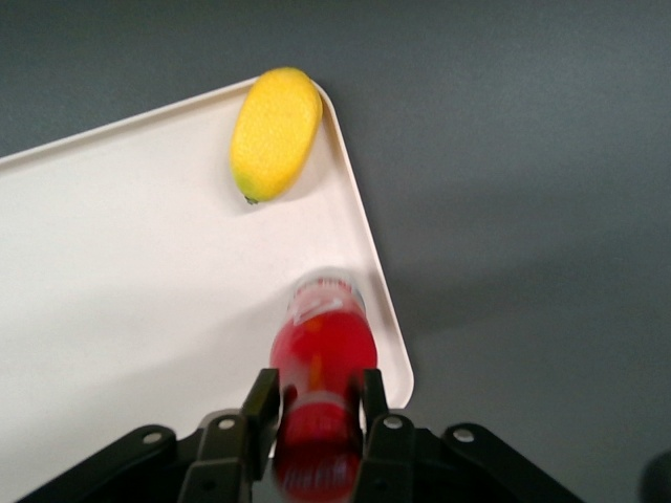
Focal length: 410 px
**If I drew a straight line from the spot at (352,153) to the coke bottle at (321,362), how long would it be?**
17.4 cm

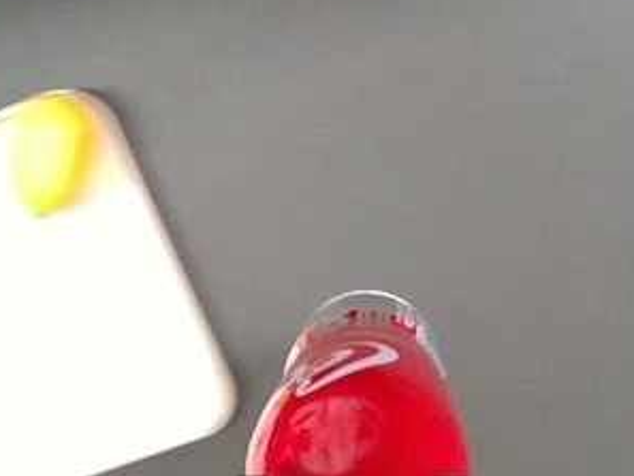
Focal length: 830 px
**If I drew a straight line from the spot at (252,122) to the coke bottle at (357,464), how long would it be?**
43.0 cm

